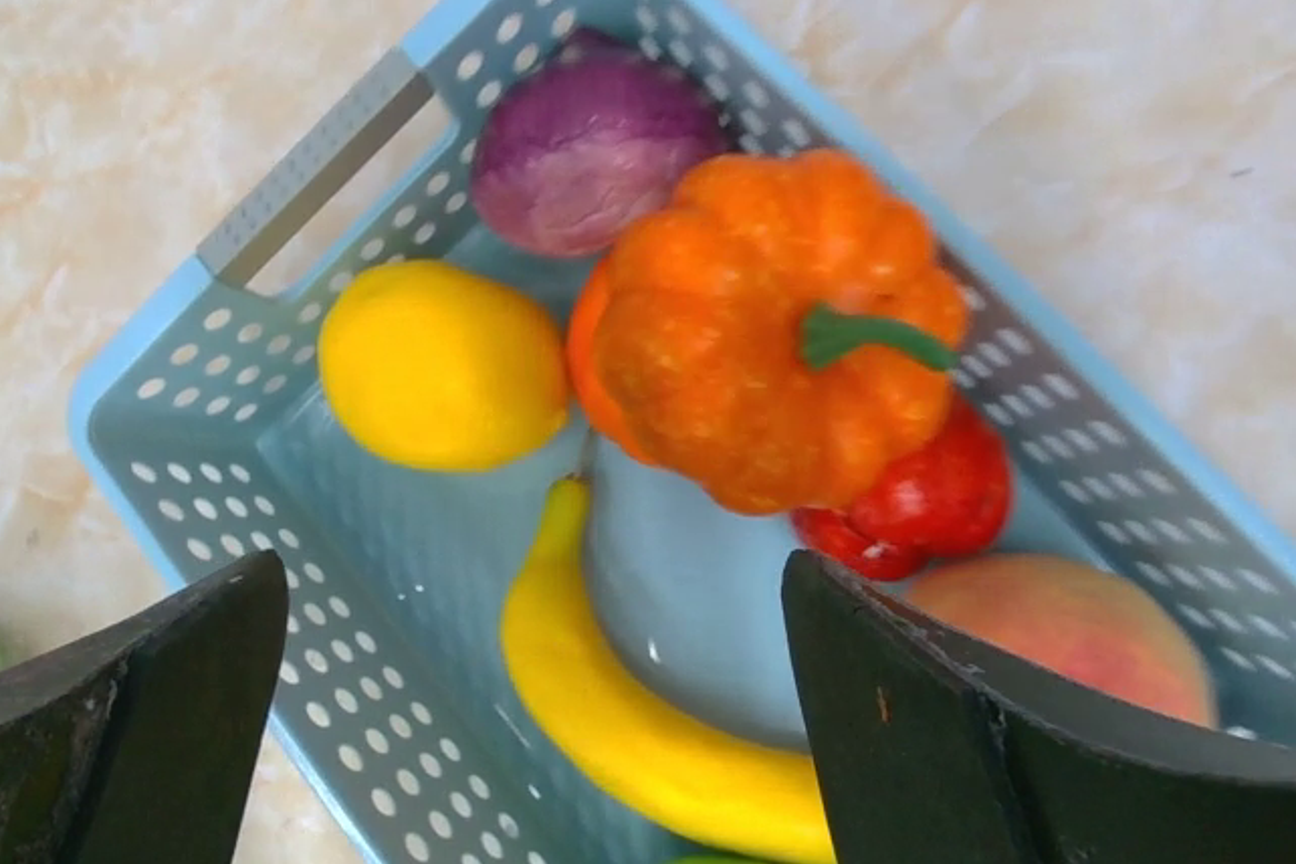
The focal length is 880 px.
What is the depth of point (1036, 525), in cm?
26.3
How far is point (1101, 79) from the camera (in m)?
0.271
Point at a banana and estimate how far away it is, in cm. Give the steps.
Pixel: (725, 790)
Opposite edges: (526, 557), (769, 859)
Size in the image = sqrt((769 - 526)^2 + (859 - 557)^2) = 388 px
True size ≈ 11.1 cm
Distance = focal length * true size / size in the image = 880 * 11.1 / 388 = 25.2 cm
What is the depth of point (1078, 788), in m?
0.067
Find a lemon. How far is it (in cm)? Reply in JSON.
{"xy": [441, 346], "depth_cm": 24.8}
